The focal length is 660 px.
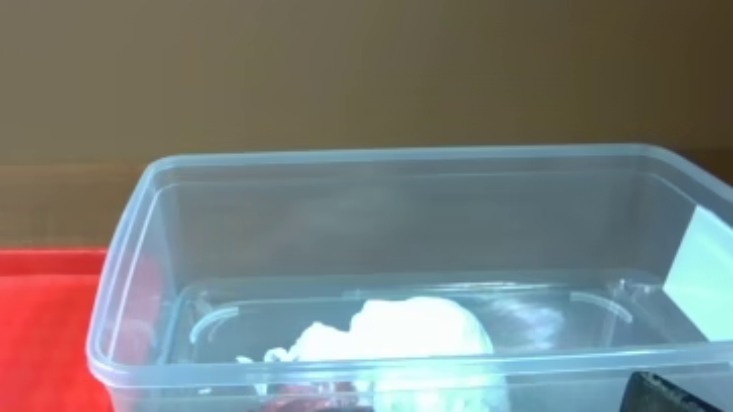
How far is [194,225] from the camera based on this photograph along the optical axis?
387 millimetres

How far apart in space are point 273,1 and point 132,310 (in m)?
0.357

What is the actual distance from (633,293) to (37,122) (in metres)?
0.515

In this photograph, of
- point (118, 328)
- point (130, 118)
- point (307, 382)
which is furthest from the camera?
point (130, 118)

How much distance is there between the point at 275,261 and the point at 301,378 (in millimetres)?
188

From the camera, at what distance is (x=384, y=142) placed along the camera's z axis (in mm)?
640

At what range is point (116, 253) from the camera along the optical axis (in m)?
0.282

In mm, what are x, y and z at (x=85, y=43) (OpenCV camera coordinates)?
(-250, -144, 553)

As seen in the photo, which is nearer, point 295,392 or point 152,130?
point 295,392

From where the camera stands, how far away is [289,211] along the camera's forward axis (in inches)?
15.64

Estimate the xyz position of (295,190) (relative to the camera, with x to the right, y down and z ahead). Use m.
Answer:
(-0.043, -0.009, 0.390)

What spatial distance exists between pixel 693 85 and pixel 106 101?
1.838ft

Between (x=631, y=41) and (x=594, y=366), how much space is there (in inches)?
18.27

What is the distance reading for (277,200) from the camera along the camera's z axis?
0.391m

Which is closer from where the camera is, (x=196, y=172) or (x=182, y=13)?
(x=196, y=172)

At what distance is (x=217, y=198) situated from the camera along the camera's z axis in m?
0.381

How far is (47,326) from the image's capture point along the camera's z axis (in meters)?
0.387

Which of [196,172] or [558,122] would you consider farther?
[558,122]

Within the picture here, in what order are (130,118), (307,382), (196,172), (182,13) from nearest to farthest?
(307,382) < (196,172) < (182,13) < (130,118)

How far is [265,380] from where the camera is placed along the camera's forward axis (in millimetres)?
231

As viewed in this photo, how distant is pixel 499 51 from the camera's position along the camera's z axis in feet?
2.007

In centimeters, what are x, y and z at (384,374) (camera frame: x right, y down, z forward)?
(0.6, 5.9, 23.7)

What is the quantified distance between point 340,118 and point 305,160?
0.800 ft
